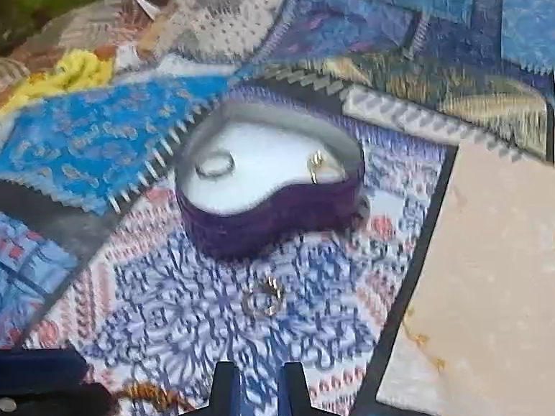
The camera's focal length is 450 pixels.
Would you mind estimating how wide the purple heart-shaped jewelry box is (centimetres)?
9.7 centimeters
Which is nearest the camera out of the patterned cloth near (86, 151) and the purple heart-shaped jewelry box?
the purple heart-shaped jewelry box
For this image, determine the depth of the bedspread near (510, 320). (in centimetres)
19.3 centimeters
